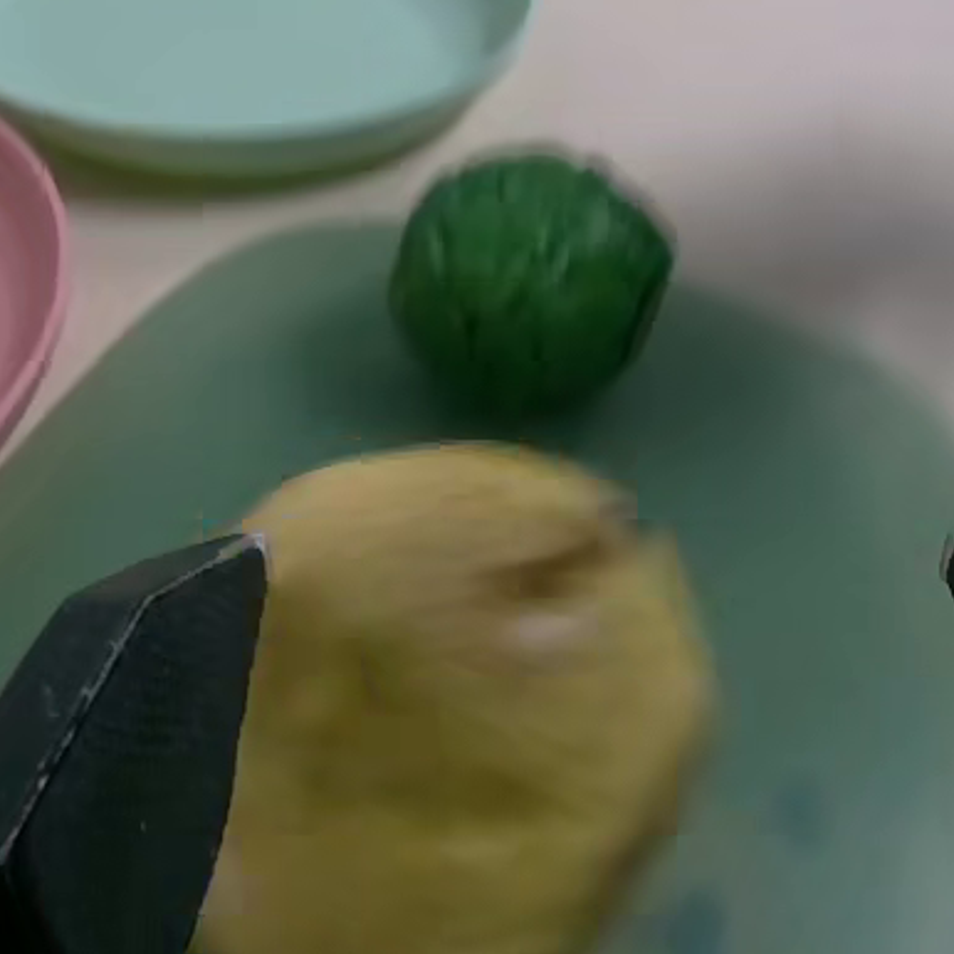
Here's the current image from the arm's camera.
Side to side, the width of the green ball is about 5.6 cm.
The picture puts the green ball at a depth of 19.0 cm.
